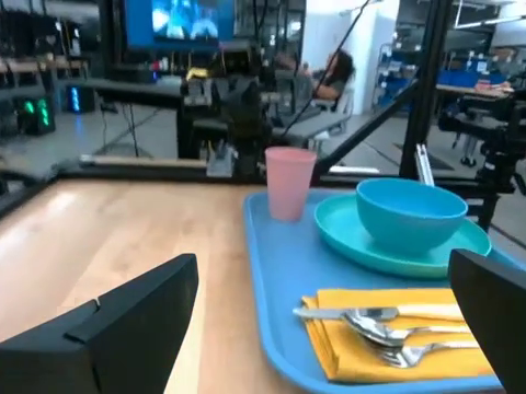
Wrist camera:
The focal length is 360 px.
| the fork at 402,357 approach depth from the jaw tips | 15.7 centimeters |
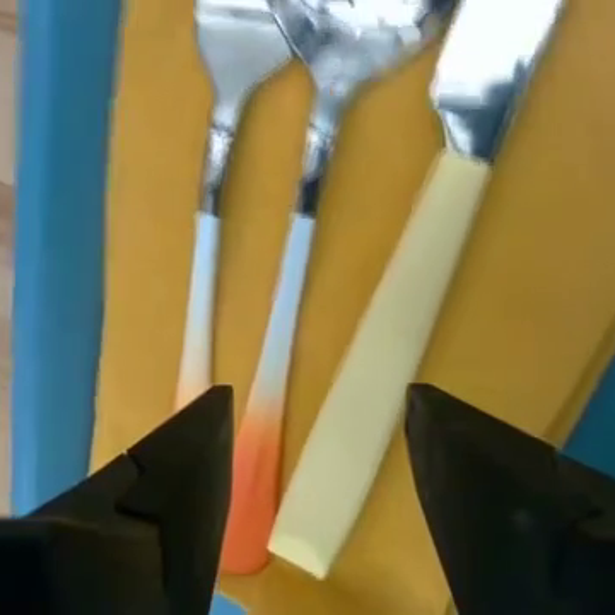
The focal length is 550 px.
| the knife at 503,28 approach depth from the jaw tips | 0.9 centimeters |
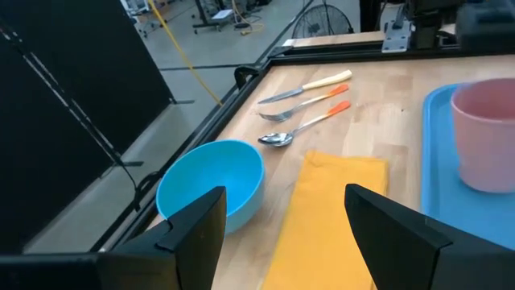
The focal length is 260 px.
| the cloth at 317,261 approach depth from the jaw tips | 13.4 centimeters |
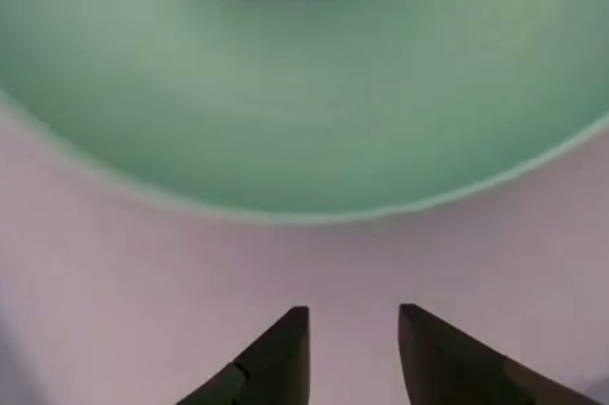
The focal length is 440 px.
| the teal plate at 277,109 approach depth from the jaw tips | 4.6 centimeters |
